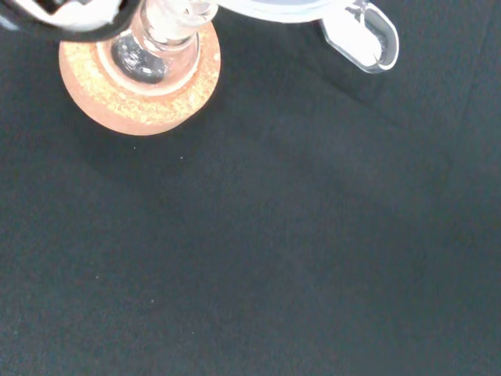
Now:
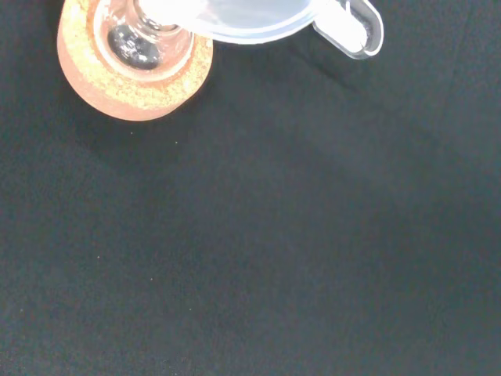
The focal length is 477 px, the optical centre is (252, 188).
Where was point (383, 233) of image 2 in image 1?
[396, 254]
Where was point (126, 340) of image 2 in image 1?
[124, 365]
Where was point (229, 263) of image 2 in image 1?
[234, 284]
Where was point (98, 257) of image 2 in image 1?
[97, 277]
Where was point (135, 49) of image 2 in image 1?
[139, 62]
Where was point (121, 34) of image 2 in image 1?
[125, 47]
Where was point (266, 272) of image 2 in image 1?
[273, 294]
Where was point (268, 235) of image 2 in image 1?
[276, 255]
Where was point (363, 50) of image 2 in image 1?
[377, 64]
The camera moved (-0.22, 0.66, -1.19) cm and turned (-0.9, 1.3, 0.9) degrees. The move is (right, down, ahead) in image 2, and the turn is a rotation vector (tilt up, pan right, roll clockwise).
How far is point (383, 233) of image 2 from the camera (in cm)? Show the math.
In image 1: (396, 254)
Lens distortion: small
Without the rotation = (396, 254) rotated by (0.9, -1.3, -0.9) degrees = (385, 244)
Shift in y = 244 - 233 = 11 px
Pixels from centre = 244 - 188 = 56 px
Depth = (focal length × move down - pixels from centre × move ahead) / shift = (477 × 0.66 - 56 × (-1.19)) / 11 = (314.82 - (-66.64)) / 11 = 381.46 / 11 = 34.7 cm
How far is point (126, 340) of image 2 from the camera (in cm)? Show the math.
In image 1: (124, 365)
Lens distortion: small
Without the rotation = (124, 365) rotated by (0.9, -1.3, -0.9) degrees = (116, 360)
Shift in y = 360 - 340 = 20 px
Pixels from centre = 360 - 188 = 172 px
Depth = (focal length × move down - pixels from centre × move ahead) / shift = (477 × 0.66 - 172 × (-1.19)) / 20 = (314.82 - (-204.68)) / 20 = 519.5 / 20 = 26.0 cm
